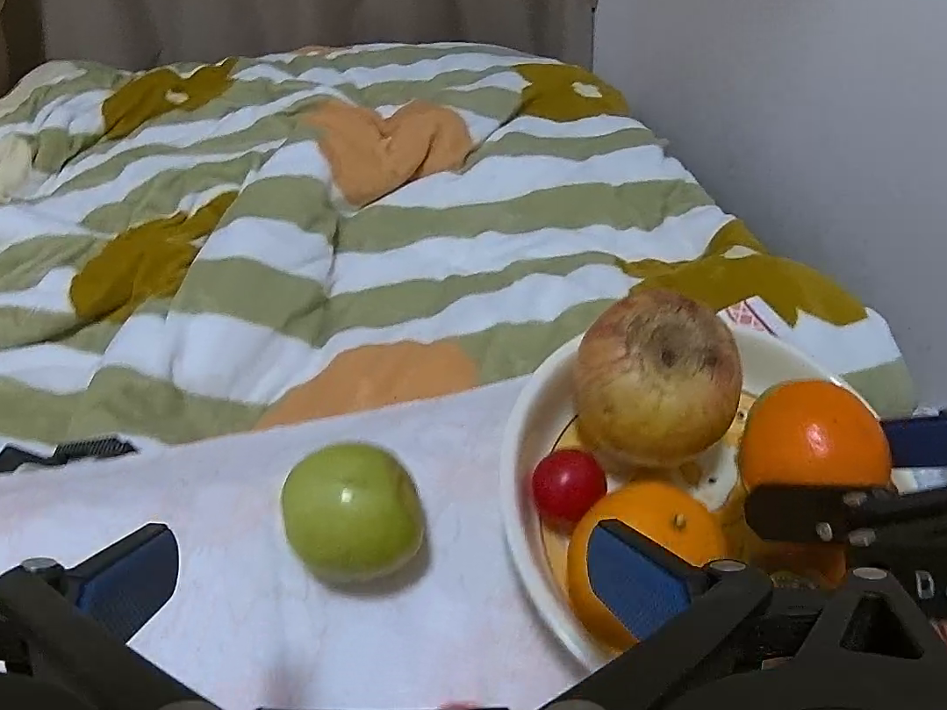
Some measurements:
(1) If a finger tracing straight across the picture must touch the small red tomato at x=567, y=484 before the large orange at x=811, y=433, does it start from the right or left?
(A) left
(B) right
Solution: (A)
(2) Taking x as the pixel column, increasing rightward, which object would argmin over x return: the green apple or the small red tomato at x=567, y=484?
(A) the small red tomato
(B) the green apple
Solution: (B)
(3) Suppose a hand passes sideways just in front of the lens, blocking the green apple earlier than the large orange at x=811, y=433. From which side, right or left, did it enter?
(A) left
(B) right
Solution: (A)
